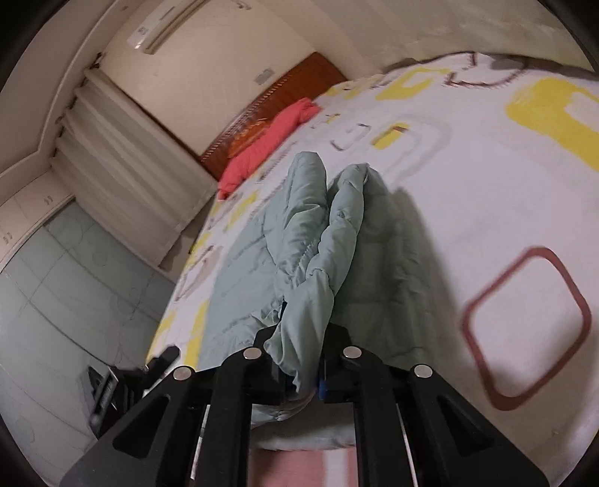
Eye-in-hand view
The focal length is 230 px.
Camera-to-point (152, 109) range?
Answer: Estimated at 5 ft.
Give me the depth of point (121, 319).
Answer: Point (121, 319) sits about 5 ft away.
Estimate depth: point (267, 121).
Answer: It's about 5 ft away.
